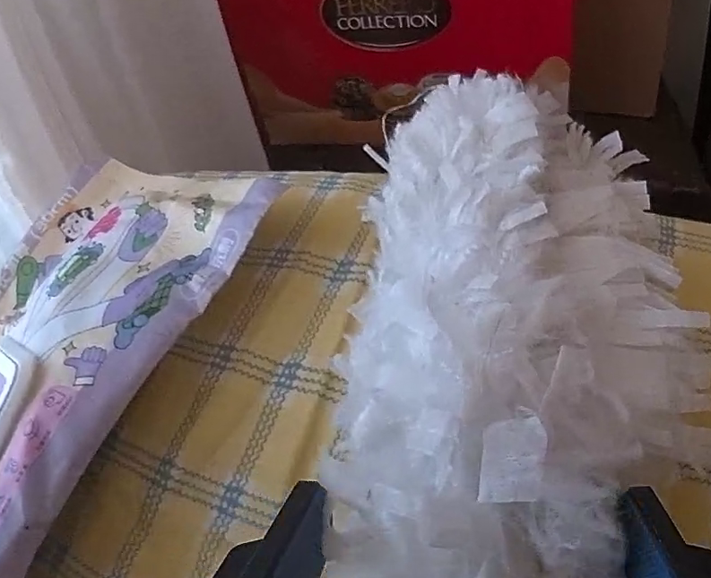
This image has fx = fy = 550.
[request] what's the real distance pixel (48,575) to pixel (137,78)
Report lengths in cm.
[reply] Best guess: 34.6 cm.
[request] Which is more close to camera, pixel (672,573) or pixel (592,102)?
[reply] Pixel (672,573) is closest.
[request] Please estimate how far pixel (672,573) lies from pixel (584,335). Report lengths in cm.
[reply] They're about 5.0 cm apart.
